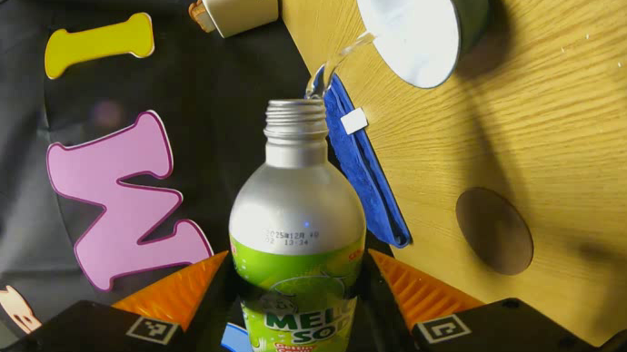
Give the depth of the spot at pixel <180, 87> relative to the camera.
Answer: Approximately 20 inches
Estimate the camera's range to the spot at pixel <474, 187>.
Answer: Approximately 9 inches
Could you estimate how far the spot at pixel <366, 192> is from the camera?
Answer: Approximately 21 inches
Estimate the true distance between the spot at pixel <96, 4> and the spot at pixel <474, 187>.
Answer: Approximately 32 inches
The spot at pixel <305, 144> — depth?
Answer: Approximately 4 inches
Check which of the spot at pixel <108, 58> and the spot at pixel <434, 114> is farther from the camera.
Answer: The spot at pixel <108, 58>
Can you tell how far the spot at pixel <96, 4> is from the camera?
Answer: Approximately 16 inches
